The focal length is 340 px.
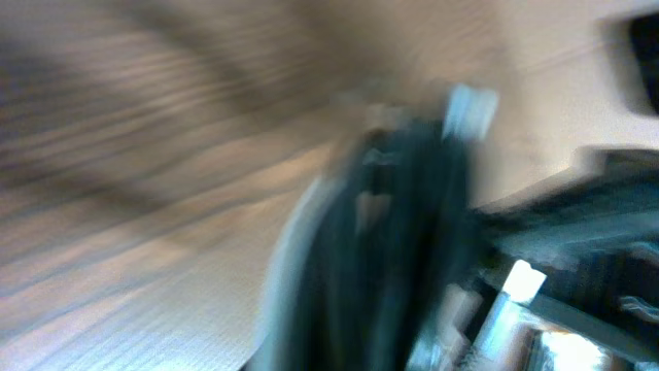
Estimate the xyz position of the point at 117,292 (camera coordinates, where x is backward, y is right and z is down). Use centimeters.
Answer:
(-16.7, -10.8, 5.4)

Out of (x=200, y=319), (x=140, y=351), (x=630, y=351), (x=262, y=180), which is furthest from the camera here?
(x=262, y=180)

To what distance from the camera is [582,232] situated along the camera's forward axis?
112 mm

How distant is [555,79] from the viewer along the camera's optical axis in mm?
646

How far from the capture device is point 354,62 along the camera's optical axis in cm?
32.9

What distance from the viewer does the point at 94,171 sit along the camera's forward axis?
0.551 feet

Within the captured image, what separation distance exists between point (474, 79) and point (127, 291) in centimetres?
54.5

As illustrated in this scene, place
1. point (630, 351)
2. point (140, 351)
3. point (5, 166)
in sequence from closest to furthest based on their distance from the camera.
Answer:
1. point (630, 351)
2. point (5, 166)
3. point (140, 351)

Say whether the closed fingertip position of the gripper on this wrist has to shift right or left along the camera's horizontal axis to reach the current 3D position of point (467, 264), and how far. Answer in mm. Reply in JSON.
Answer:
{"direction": "right", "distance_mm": 53}

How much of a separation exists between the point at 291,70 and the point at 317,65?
3.1 centimetres

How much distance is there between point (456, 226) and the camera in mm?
127

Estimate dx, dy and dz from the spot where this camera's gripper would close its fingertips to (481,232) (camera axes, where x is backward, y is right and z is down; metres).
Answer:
(-0.032, 0.058, -0.016)

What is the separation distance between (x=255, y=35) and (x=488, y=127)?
1.421 ft

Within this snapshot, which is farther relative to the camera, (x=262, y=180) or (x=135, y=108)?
(x=262, y=180)

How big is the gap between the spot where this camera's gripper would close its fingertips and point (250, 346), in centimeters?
14.4

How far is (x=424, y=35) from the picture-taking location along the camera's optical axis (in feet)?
1.454

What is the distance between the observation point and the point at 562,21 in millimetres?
601

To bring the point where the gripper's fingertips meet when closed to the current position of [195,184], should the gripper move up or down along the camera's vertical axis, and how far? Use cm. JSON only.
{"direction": "up", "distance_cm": 3.4}

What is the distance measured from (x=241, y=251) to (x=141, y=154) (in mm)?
83

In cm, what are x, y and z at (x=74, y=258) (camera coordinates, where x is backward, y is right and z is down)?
(-15.7, -12.2, 3.4)

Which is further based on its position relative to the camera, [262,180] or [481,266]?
[262,180]

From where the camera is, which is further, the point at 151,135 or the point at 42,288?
the point at 151,135

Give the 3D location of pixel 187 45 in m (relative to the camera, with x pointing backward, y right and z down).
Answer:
(-0.213, -0.092, -0.090)

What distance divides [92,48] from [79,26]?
1.2 centimetres

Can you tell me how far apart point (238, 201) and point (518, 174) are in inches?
22.47

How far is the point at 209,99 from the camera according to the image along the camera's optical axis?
0.714 feet

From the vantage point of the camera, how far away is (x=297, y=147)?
262mm
